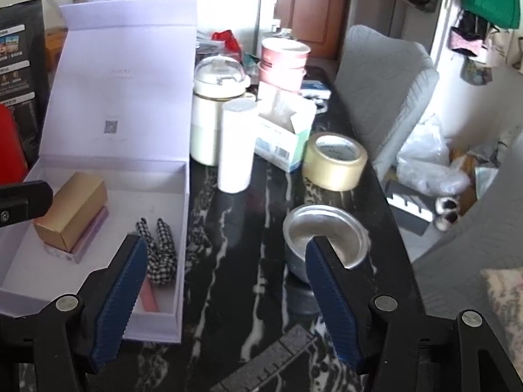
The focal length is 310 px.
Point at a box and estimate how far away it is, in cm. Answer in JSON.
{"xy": [279, 143], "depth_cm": 49.8}
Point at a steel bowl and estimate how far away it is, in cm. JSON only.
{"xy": [308, 222], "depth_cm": 36.9}
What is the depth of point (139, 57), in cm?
44.8
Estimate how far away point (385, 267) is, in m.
0.352
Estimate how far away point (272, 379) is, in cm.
23.9
